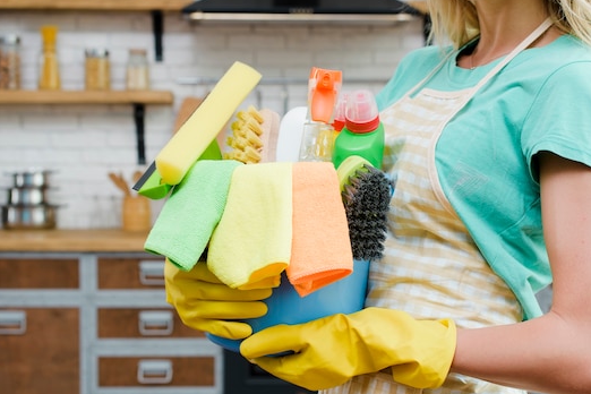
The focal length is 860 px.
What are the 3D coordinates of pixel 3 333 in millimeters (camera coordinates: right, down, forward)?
(-1117, 523, 3268)

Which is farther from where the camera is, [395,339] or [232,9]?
[232,9]

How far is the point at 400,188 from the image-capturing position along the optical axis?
1.02 meters

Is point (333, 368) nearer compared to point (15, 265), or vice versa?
point (333, 368)

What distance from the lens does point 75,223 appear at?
156 inches

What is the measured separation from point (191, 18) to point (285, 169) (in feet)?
9.59

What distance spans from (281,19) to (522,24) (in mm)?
2582

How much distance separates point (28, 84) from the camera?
13.0 feet

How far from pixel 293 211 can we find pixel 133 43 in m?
3.29

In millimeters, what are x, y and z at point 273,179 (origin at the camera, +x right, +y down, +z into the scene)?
(-21, -17, 825)

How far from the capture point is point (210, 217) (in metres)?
0.83

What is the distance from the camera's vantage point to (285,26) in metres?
3.94

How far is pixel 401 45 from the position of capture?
157 inches

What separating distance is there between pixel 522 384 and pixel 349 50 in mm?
3213

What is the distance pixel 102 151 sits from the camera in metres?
3.96

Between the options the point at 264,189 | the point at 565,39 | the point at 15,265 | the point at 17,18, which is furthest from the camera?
the point at 17,18

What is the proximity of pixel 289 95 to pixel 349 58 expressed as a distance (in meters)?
0.33

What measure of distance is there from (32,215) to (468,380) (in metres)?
3.08

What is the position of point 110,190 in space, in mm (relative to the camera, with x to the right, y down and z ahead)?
(-859, -29, 3957)

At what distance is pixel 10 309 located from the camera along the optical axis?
10.7 feet

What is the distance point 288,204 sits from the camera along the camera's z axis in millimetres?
810

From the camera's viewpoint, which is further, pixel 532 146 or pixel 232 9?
pixel 232 9

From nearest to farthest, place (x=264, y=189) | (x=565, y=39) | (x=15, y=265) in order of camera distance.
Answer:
(x=264, y=189), (x=565, y=39), (x=15, y=265)
